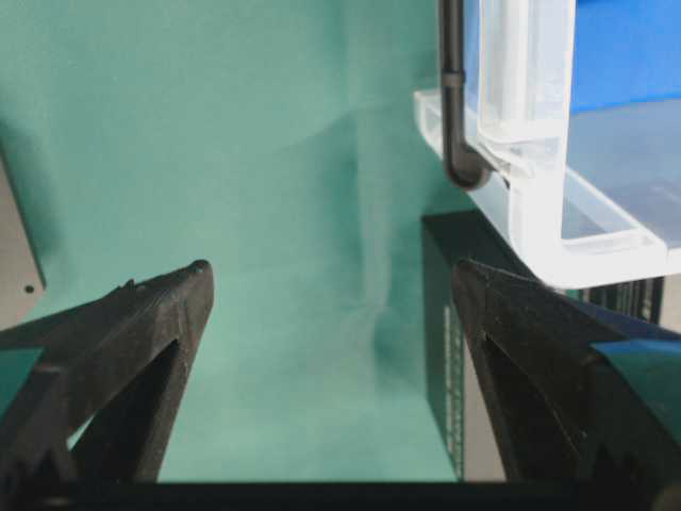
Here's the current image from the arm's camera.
> Let me know the depth of the spot at 446,320. Reply in plain English.
I'd say 376 mm.
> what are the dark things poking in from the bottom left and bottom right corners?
the gripper's fingers
> which is nearer, the spot at pixel 102,237 or the spot at pixel 517,252
Reply in plain English.
Pretty sure it's the spot at pixel 517,252.
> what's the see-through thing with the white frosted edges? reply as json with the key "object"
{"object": "clear plastic bin"}
> From the camera's viewpoint, is the spot at pixel 253,93 closer in than the spot at pixel 600,172?
Yes.
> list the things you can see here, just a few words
gripper fingers, clear plastic bin, dark box, green surface, grey object at the left edge
